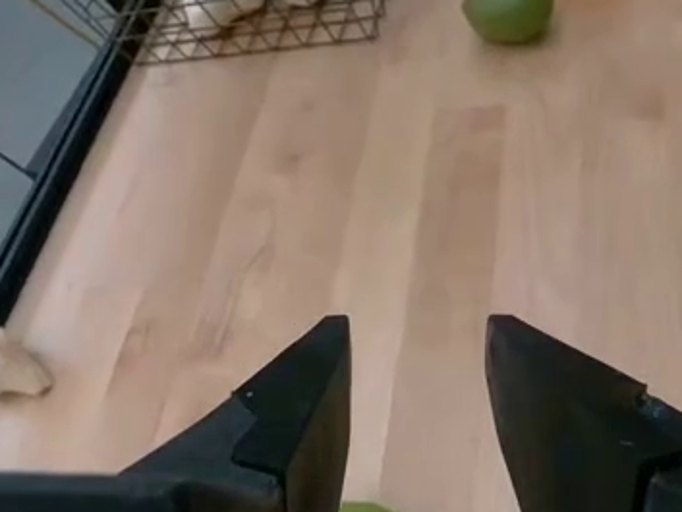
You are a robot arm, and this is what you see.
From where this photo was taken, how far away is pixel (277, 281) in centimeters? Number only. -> 39.5
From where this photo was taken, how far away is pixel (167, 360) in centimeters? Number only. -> 39.4
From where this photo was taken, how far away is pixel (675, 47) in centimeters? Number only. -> 38.0
